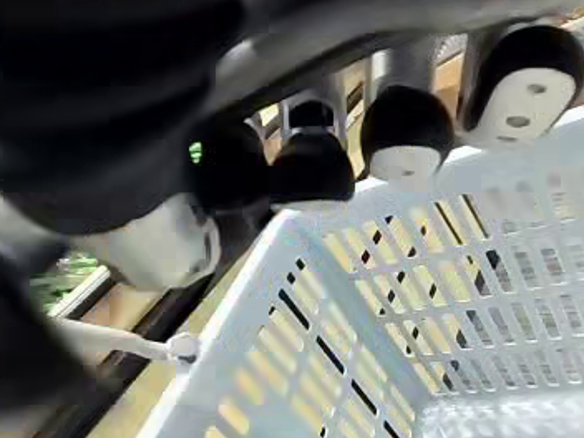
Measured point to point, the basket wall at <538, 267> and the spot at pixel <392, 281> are 92mm apart.
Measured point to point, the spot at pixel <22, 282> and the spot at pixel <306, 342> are 237mm apart.
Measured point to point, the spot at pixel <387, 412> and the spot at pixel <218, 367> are 155mm apart.
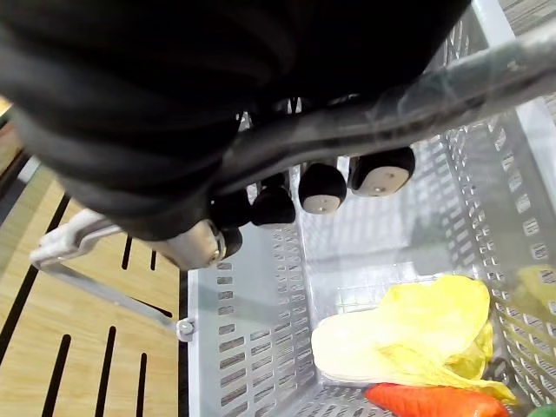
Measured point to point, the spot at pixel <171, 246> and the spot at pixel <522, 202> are 173mm apart.
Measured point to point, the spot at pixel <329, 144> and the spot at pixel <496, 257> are 196mm apart.
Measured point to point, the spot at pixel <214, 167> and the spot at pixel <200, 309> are 174mm apart.
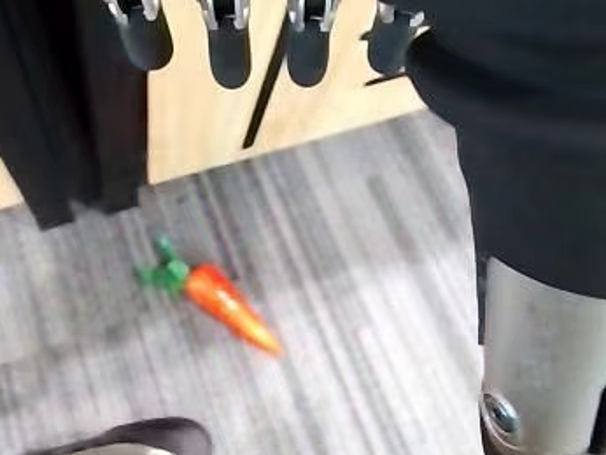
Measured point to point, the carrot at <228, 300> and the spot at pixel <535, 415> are 583mm apart.
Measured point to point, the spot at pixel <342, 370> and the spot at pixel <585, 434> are 616mm apart.
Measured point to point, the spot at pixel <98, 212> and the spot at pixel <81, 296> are 109mm apart.
